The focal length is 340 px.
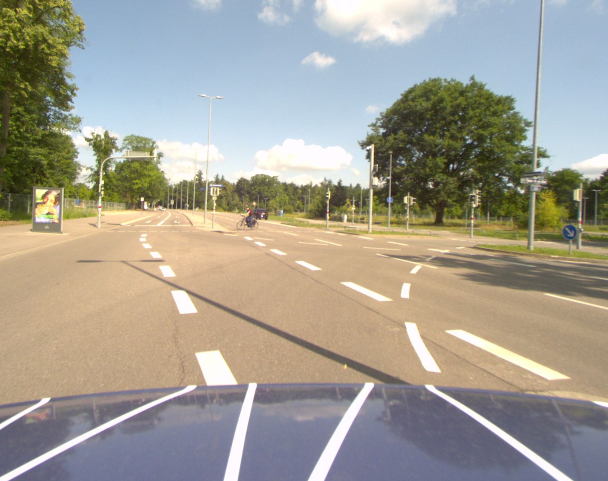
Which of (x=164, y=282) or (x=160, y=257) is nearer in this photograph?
(x=164, y=282)

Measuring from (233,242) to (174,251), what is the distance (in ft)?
14.0

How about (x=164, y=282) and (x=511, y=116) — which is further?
(x=511, y=116)

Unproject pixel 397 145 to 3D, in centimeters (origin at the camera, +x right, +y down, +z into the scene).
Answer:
(1157, -1229, 4573)

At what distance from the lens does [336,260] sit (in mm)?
11975

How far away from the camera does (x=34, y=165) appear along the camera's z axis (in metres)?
32.3

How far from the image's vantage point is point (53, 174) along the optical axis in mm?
35915

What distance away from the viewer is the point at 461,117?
42.5m

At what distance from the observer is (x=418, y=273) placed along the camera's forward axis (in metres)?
10.2

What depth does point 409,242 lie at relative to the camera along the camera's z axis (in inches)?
824

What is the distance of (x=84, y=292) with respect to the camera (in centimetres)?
625

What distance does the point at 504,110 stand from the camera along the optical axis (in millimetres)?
42448

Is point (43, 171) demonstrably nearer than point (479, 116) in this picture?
Yes

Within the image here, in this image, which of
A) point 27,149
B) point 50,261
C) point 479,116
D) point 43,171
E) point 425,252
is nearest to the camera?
point 50,261

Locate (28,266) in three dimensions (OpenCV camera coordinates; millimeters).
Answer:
(-7636, 738, 8596)

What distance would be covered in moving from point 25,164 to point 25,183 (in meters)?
4.26

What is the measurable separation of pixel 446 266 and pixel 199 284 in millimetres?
8055

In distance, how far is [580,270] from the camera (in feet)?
41.0

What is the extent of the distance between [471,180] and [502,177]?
4.79m

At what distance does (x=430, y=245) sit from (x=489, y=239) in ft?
30.8

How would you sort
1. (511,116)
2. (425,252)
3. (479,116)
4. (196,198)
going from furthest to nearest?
(196,198) > (479,116) > (511,116) > (425,252)

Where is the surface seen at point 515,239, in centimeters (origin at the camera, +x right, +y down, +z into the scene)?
(1497, -23, 2772)

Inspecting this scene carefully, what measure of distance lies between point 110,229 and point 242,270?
62.6 ft
